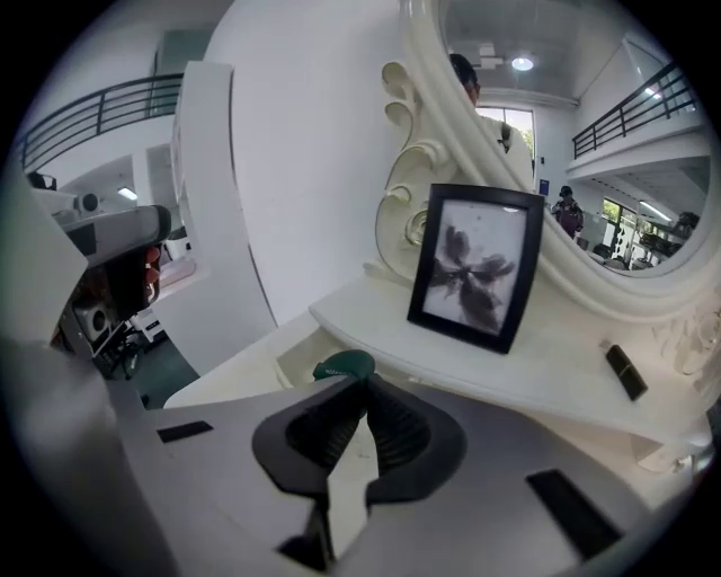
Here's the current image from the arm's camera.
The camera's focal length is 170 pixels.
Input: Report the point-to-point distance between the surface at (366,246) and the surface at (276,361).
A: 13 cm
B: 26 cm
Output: B
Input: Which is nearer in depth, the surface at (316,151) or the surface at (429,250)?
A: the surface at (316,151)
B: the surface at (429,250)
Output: B
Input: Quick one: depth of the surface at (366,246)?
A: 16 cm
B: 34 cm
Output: B
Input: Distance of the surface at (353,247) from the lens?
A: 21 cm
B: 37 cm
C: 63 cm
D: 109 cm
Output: B
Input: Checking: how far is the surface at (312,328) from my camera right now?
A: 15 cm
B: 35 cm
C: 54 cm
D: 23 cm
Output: D
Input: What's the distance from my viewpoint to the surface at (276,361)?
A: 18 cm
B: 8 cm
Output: A
